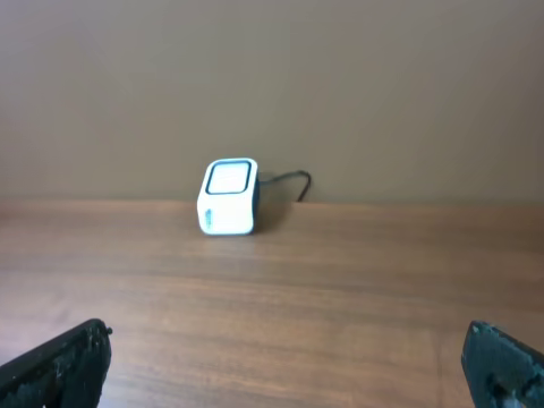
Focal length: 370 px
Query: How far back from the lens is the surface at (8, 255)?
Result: 630 mm.
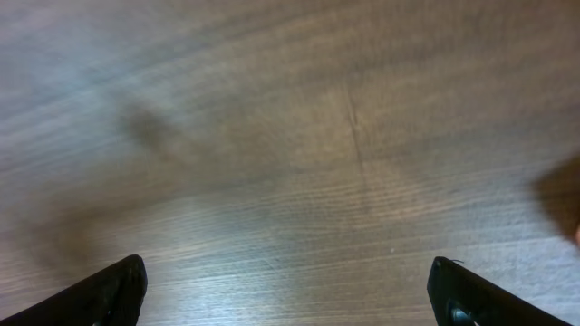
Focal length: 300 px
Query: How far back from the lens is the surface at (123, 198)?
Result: 244 mm.
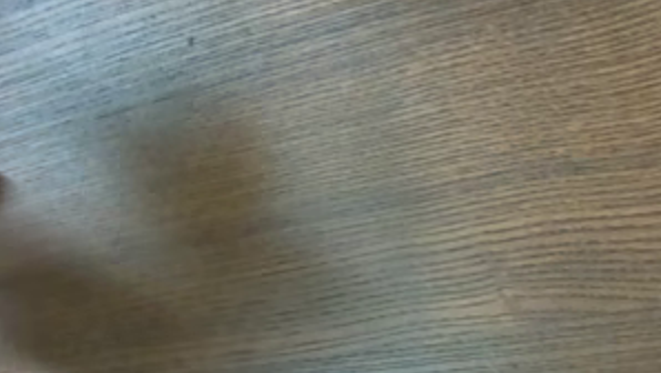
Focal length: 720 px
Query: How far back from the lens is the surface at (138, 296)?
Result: 308 mm.
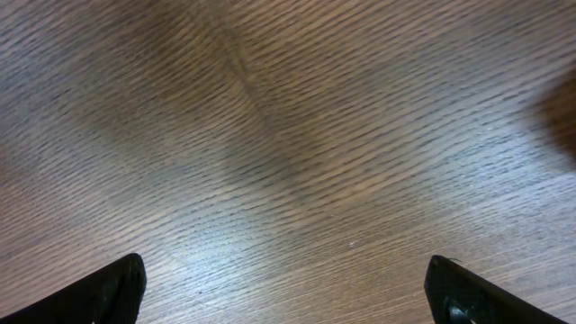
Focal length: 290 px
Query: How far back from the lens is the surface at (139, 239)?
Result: 145 mm.
